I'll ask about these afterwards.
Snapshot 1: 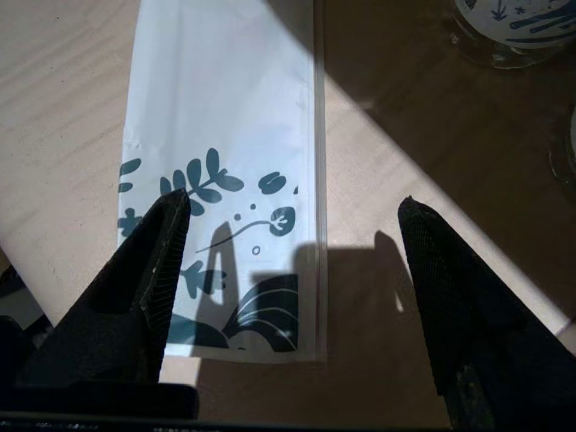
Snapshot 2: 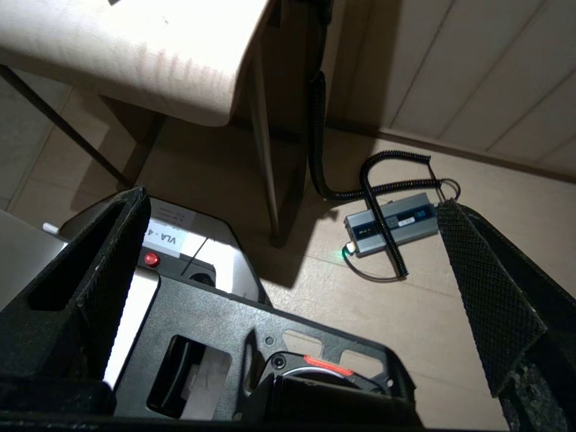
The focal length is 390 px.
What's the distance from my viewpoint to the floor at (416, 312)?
97.6 centimeters.

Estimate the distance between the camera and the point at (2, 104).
Roughly 113.2 centimeters.

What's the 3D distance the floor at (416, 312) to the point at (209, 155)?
About 70.9 centimeters apart.

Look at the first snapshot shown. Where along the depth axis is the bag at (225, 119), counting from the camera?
Looks like 20.5 centimeters.

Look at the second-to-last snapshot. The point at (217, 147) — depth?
Estimated at 20.2 centimeters.

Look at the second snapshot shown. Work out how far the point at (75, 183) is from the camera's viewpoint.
The point at (75, 183) sits about 106.3 centimeters away.

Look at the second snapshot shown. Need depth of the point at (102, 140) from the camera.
It's roughly 111.0 centimeters from the lens.

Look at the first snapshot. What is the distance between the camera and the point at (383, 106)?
That's 20.0 centimeters.

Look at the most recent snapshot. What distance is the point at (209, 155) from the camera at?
It's about 113.5 centimeters away.

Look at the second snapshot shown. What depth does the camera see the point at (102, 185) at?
It's 106.2 centimeters away.

